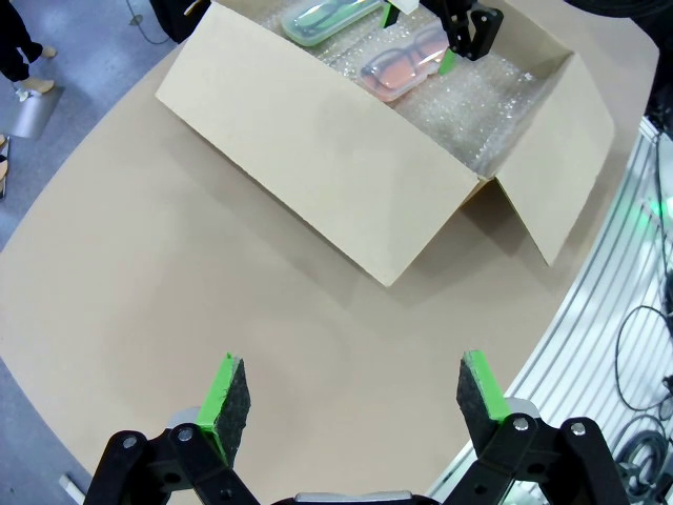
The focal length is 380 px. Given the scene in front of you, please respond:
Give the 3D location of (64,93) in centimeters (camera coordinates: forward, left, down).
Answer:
(143.4, 136.0, -82.7)

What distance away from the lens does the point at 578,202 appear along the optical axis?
35.4 centimetres

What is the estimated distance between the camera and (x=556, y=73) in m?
0.374

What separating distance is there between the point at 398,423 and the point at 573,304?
38.5 centimetres

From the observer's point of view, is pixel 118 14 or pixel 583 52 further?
pixel 118 14

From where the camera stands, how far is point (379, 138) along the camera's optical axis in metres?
0.324

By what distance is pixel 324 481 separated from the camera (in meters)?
0.350

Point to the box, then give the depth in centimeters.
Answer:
(315, 137), 33.9 centimeters

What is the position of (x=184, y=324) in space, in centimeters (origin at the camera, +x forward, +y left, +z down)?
(37.3, 15.9, 6.9)

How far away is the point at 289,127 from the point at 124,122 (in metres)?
0.242

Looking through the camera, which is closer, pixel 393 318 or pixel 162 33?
pixel 393 318

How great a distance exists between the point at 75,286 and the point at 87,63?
1781 mm

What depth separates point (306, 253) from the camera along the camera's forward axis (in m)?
0.395

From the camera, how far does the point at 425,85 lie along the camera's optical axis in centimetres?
42.9

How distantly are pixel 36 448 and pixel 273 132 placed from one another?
1.732 metres

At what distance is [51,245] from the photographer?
0.379 metres

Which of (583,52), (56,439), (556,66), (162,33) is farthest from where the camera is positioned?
(162,33)

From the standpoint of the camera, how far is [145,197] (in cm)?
39.7
